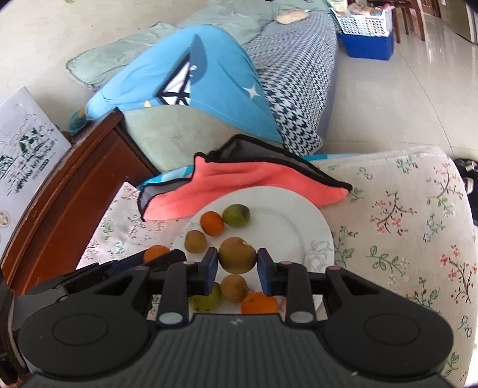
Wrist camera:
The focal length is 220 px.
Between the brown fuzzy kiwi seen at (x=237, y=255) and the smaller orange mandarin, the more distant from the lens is the smaller orange mandarin.
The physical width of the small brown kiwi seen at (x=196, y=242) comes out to 3cm.
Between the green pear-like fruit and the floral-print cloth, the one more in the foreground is the floral-print cloth.
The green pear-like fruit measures 3cm across.
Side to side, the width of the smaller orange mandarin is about 3cm.
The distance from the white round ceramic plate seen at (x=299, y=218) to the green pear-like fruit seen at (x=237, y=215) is 7cm.
